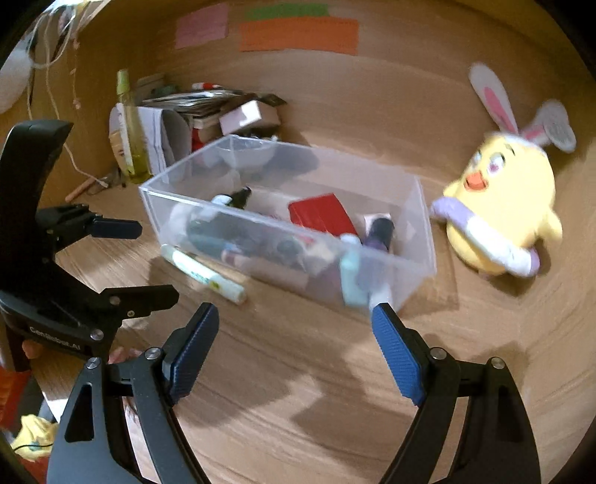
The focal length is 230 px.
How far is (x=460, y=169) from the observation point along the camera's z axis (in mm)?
273

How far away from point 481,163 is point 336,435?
0.30 m

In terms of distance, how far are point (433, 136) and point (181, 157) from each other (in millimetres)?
393

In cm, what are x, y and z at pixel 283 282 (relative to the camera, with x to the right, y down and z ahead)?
(-0.9, 3.1, 19.8)

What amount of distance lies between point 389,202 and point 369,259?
160 millimetres

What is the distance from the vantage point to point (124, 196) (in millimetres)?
313

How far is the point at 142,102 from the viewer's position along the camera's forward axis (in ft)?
1.01

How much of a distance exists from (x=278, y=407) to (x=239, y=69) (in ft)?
1.55

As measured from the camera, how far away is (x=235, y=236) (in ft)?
0.58

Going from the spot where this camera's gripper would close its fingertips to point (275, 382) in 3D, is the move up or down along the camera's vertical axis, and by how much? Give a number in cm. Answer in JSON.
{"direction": "down", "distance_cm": 5.9}

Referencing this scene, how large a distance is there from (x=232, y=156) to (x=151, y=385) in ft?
1.01

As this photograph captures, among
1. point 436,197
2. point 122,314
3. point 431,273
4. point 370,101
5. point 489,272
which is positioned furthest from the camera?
point 436,197

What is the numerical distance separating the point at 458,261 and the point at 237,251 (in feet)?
0.87

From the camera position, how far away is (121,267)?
0.20m

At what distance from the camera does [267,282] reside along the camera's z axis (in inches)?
8.18

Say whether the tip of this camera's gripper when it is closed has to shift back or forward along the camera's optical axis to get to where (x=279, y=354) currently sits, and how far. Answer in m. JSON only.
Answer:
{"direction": "forward", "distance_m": 0.030}

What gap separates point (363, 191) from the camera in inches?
10.71

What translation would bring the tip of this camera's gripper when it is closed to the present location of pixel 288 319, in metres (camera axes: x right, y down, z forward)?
(-0.006, 0.023, 0.052)

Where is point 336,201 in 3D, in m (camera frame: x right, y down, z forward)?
(0.049, -0.052, 0.256)

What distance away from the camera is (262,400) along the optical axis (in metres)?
0.13

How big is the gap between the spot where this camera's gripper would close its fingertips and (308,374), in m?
0.06

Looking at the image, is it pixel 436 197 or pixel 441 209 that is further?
pixel 436 197

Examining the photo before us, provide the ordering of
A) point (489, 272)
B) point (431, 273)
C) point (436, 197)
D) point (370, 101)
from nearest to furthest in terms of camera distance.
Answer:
point (431, 273)
point (489, 272)
point (370, 101)
point (436, 197)

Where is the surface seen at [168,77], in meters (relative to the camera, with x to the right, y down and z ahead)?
(-0.289, -0.390, 0.362)

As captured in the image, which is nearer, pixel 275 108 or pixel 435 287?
pixel 435 287

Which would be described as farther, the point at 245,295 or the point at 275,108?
the point at 275,108

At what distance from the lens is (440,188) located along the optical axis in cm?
30.7
